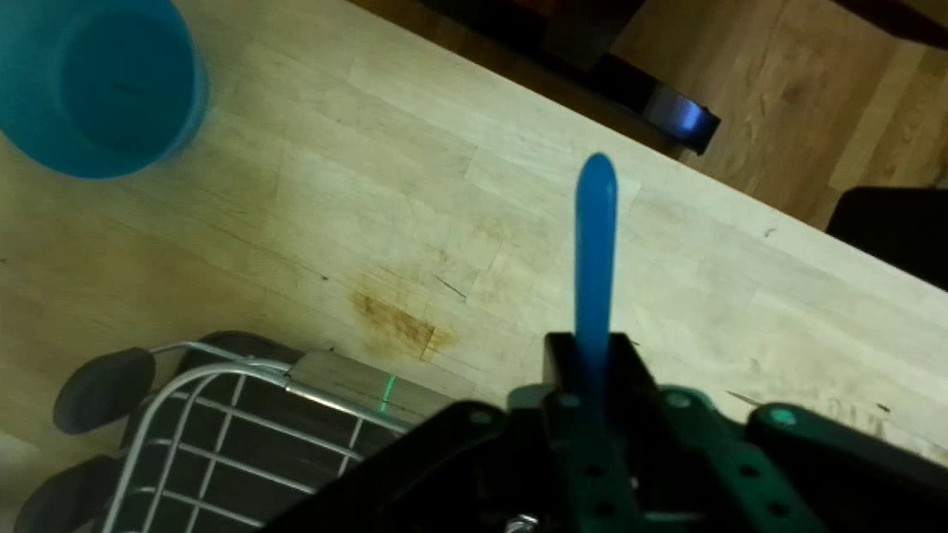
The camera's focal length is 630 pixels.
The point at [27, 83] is 1.8 centimetres above the work surface.
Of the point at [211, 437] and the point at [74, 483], the point at [211, 437] is lower.
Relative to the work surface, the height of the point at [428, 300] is 0.0 centimetres.
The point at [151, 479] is 6.2 centimetres above the work surface.
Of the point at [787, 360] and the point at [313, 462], the point at [787, 360] is lower.
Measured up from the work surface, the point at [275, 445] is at 4.9 centimetres.
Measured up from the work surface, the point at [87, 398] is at 13.3 centimetres.
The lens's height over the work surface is 40.4 centimetres.
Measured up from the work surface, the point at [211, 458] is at 5.0 centimetres.
